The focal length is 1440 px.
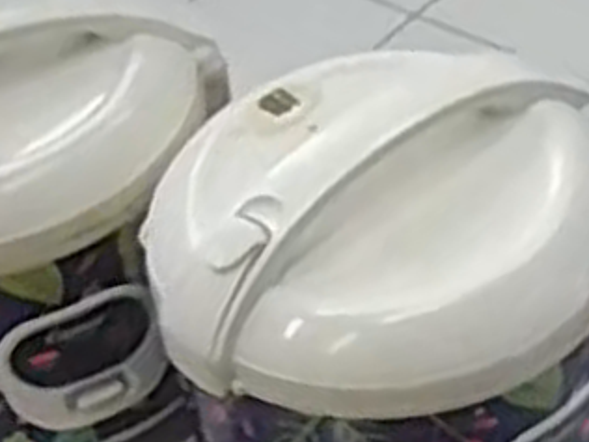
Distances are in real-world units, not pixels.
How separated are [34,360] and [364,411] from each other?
0.719 ft

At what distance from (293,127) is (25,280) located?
16.7 centimetres

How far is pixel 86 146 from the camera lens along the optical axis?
811mm

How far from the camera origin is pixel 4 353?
816 millimetres

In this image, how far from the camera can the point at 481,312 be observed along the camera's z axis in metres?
0.702

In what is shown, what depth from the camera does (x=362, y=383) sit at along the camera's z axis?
0.701 meters

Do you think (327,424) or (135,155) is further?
(135,155)

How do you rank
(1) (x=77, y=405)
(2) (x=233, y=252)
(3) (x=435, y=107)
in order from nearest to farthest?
(2) (x=233, y=252)
(3) (x=435, y=107)
(1) (x=77, y=405)

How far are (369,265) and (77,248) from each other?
18.6cm

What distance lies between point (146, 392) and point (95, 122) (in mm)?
174

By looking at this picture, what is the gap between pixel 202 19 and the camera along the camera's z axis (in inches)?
105.18

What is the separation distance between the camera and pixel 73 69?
84.4cm

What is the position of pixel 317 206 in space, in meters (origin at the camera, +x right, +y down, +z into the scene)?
(0.011, -0.007, 0.702)

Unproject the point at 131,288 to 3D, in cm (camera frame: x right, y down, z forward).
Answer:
(-9.1, 3.8, 81.5)

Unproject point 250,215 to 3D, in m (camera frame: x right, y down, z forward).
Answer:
(-0.021, -0.003, 0.693)

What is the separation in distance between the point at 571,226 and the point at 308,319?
0.140m

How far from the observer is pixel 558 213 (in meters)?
0.700

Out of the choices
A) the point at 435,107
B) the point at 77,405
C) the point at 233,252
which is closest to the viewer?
the point at 233,252

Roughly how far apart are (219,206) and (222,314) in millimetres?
70

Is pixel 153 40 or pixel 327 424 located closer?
pixel 327 424

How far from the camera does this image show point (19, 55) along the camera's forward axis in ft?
2.731

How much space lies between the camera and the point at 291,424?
707 millimetres

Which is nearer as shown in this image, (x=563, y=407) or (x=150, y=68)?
(x=563, y=407)
